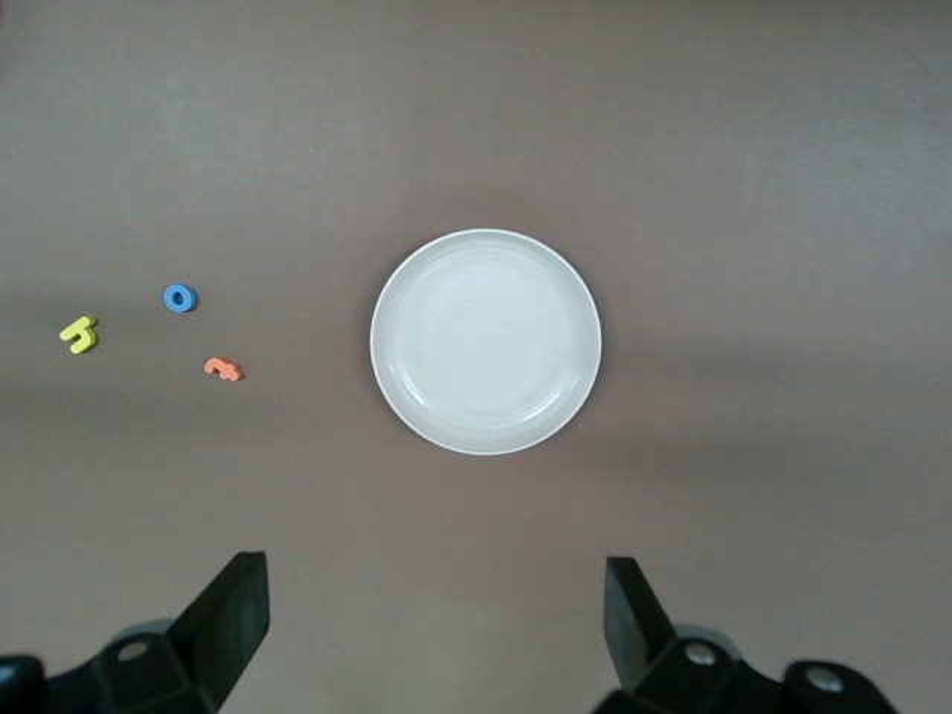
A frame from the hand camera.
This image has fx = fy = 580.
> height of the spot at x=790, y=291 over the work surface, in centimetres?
It's 0.0 centimetres up.
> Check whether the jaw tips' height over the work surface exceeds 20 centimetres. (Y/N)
Y
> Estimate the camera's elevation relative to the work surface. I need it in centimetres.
It's 50.8 centimetres up.
